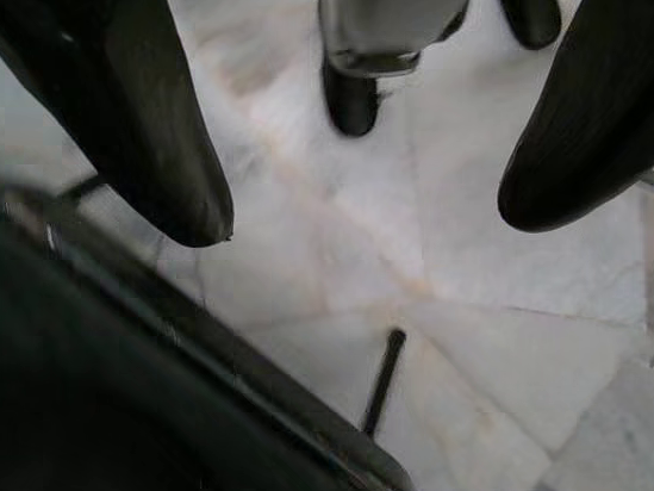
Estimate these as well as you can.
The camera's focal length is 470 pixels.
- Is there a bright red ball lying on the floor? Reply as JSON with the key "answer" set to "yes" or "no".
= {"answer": "no"}
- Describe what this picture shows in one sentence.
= A close view down onto a pale, marble-like tiled floor, with several dark, rounded shapes reaching in from the top and sides and a large dark object at the lower left.
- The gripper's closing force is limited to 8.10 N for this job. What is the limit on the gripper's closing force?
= 8.10 N
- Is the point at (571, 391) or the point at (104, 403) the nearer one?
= point at (104, 403)
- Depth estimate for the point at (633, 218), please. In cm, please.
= 63.6
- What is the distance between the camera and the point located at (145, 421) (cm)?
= 24.6
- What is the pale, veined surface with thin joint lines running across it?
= a marble-like tiled floor
